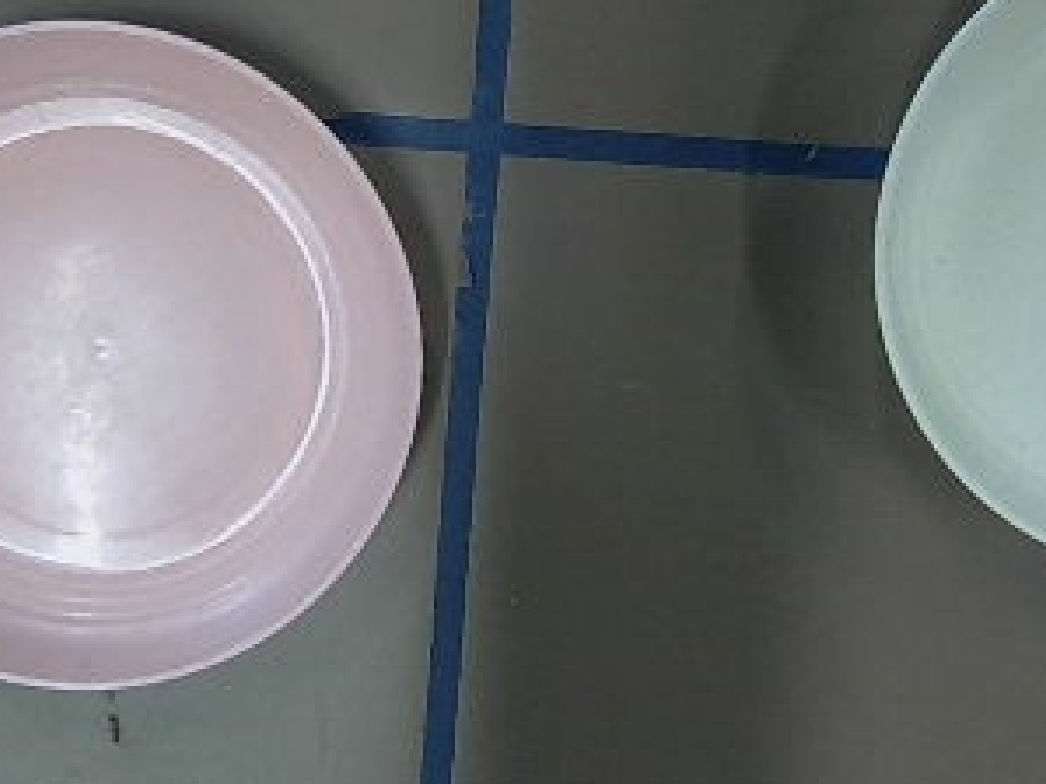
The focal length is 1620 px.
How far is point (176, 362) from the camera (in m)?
0.51
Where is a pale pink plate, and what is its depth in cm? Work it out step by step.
Location: (85, 358)
Edges: (80, 22), (80, 687)
Size in the image = 687 − 22 = 665 px
Actual size ≈ 20.5 cm
Depth = focal length × actual size / size in the image = 1620 × 20.5 / 665 = 49.9 cm
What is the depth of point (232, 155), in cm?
50.0
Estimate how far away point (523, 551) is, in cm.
51.8
